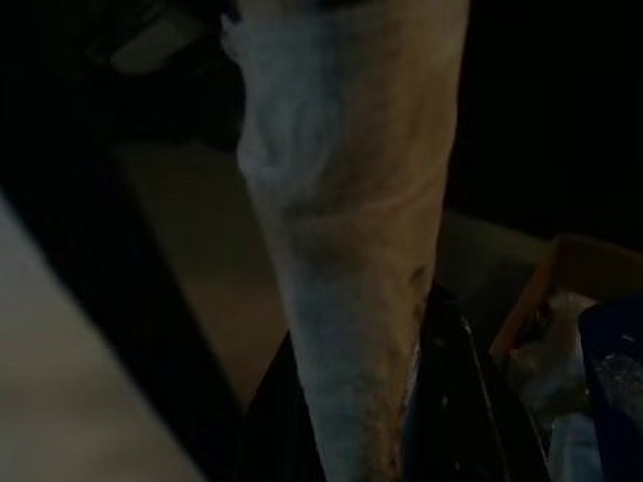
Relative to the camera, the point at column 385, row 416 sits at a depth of 6 cm.
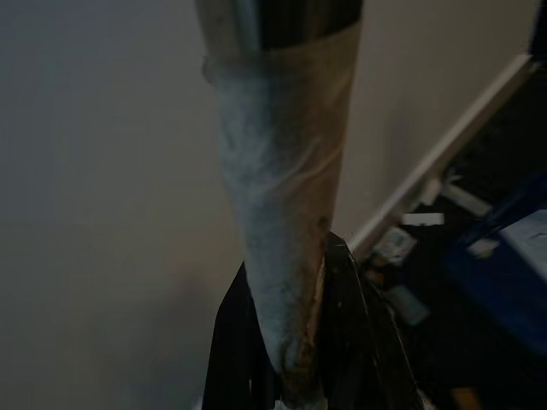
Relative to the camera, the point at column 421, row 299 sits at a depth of 64 cm.
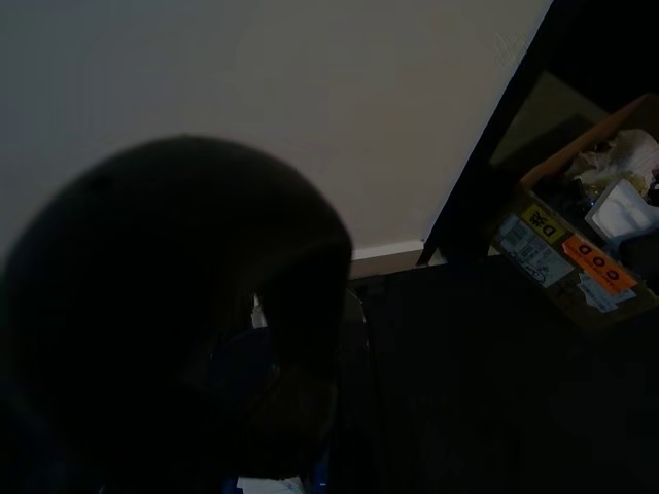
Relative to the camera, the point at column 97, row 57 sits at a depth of 34 cm.
